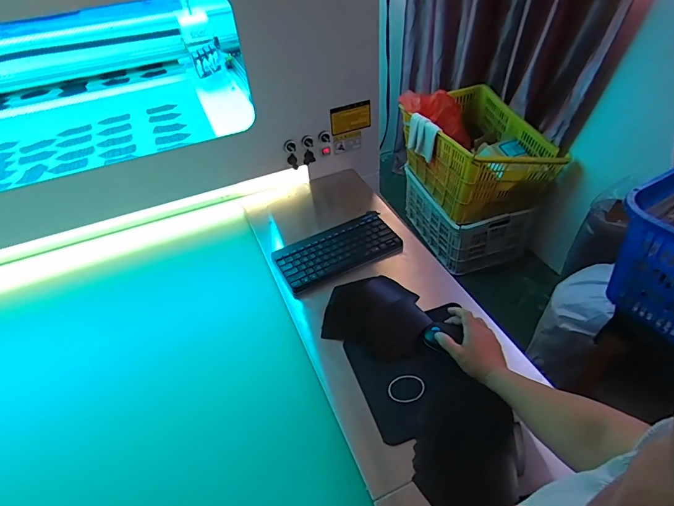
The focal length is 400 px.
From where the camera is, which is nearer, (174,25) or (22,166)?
(22,166)

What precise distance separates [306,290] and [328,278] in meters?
0.054

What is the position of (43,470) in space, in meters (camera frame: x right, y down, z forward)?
(-0.625, 0.463, 0.848)

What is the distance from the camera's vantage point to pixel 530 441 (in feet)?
1.946

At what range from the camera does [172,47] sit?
6.710 feet

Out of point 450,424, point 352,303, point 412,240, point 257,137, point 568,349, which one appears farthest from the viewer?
point 568,349

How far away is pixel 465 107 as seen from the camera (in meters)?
2.142

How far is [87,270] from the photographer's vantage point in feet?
3.369

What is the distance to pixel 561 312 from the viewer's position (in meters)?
1.251

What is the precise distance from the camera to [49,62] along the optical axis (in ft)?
6.550

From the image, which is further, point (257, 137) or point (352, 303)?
point (257, 137)

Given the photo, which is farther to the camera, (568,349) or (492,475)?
(568,349)

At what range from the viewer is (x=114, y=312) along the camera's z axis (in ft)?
3.299

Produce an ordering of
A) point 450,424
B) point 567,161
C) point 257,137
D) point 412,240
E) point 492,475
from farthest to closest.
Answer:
1. point 567,161
2. point 257,137
3. point 412,240
4. point 450,424
5. point 492,475

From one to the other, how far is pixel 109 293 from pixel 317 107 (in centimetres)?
72.1

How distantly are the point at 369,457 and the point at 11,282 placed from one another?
97.7 centimetres

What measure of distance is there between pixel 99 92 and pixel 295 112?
5.289ft

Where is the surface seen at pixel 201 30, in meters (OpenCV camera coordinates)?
(-0.647, -1.064, 1.906)

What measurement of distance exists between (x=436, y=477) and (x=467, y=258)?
1495 millimetres

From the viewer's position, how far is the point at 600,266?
55.24 inches

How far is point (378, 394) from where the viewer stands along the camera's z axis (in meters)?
0.676

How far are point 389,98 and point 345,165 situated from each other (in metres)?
1.395

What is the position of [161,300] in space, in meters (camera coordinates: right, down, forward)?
(-0.455, 0.122, 1.029)
